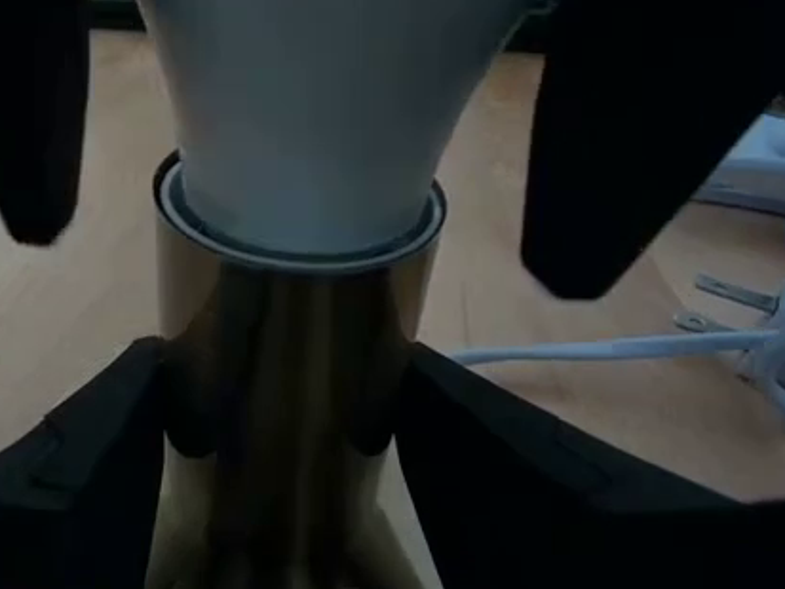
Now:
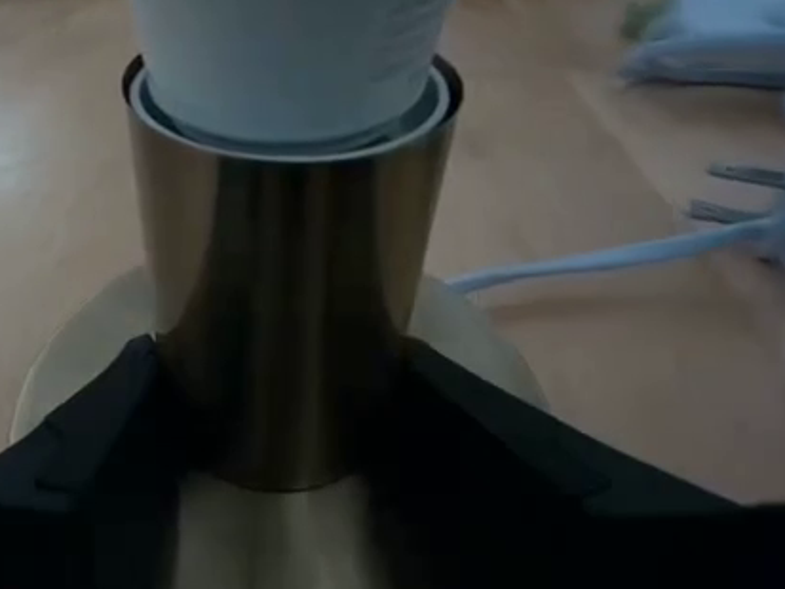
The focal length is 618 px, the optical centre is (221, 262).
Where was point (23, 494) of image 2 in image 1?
on the gripper
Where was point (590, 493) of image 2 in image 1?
on the gripper
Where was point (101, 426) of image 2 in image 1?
on the gripper
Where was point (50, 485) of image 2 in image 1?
on the gripper
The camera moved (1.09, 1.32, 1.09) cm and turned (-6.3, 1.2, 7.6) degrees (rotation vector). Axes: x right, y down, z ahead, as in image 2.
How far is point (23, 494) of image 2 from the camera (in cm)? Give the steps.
In image 1: it moves with the camera, so can't triangulate
Depth by eye ≈ 5.8 cm
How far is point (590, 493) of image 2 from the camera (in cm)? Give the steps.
In image 1: it moves with the camera, so can't triangulate
Depth by eye ≈ 5.9 cm
